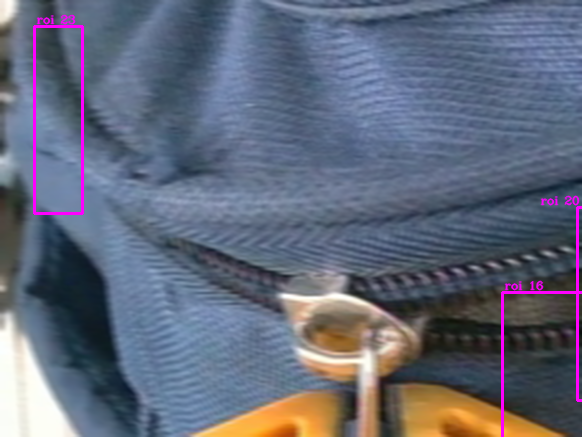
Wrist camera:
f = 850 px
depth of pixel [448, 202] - 76 millimeters
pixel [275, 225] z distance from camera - 82 millimeters
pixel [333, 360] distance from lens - 88 millimeters
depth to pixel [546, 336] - 87 millimeters
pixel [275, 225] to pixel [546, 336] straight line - 30 millimeters
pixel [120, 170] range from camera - 94 millimeters
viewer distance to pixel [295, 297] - 85 millimeters
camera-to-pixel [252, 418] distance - 85 millimeters
